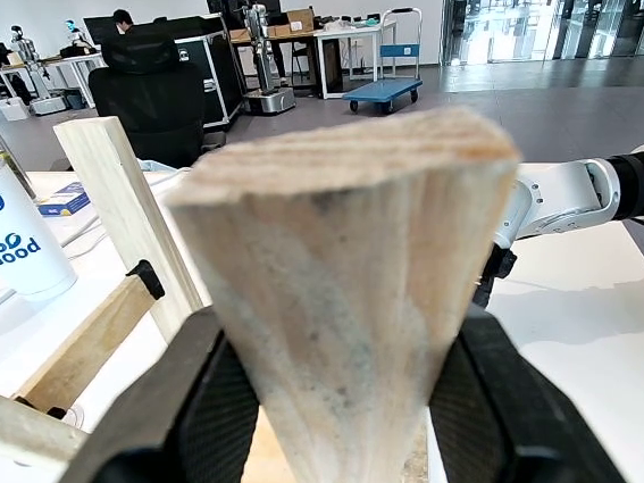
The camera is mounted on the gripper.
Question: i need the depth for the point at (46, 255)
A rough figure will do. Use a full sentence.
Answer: The estimated depth of the point at (46, 255) from the camera is 462 mm.

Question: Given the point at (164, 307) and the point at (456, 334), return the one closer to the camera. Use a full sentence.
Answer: The point at (164, 307) and the point at (456, 334) differ in depth, and the closer of them is the point at (456, 334).

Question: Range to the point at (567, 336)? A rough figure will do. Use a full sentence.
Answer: The point at (567, 336) lies at roughly 312 mm from the camera.

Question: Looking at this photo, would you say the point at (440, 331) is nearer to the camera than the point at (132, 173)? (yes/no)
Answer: Yes

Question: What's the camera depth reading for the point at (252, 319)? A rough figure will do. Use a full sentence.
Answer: The point at (252, 319) lies at roughly 62 mm from the camera.

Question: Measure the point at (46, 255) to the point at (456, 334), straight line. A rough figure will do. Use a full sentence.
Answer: The distance from the point at (46, 255) to the point at (456, 334) is 551 mm.

